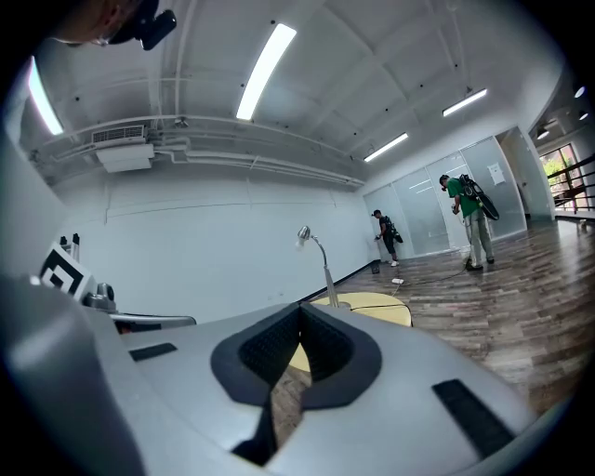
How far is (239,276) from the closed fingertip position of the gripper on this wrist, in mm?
2473

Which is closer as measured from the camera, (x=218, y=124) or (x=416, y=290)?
(x=416, y=290)

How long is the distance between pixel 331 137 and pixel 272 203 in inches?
100.38

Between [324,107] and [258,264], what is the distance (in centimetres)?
357.0

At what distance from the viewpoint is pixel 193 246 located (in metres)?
1.98

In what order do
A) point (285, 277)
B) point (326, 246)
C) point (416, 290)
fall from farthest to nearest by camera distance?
point (326, 246) > point (285, 277) > point (416, 290)

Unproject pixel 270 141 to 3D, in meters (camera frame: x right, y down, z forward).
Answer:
(-0.582, -1.904, 2.547)

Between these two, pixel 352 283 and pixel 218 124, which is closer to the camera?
pixel 218 124

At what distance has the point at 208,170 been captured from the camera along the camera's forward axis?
94.13 inches

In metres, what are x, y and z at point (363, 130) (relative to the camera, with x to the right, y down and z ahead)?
(1.798, -2.888, 3.170)

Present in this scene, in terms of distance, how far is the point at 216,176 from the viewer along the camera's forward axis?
2.45 m

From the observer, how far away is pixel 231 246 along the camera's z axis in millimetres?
2310

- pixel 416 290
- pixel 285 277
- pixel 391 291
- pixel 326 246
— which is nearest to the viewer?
pixel 416 290

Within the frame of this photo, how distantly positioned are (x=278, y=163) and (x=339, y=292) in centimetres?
294.0

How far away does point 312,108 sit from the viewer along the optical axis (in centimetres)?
241.5

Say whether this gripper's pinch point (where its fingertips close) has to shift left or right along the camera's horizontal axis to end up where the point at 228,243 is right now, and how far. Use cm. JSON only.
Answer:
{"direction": "left", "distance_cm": 122.3}

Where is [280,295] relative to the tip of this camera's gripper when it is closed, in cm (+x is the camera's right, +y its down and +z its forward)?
(-34.0, 111.7, 244.2)

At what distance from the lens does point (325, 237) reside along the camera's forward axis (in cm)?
352.1

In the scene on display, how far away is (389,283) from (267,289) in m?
2.36

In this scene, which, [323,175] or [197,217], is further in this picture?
[323,175]

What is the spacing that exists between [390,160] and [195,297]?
586.3 centimetres

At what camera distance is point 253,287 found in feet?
7.64

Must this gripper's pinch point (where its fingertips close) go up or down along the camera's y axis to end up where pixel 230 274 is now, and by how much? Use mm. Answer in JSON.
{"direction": "down", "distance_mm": 633}

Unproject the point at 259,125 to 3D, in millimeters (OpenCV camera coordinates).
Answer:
(-611, -1719, 1855)

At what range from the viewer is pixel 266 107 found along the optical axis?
7.282 feet

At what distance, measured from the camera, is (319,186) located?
12.855ft

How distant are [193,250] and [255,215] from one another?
4.235 feet
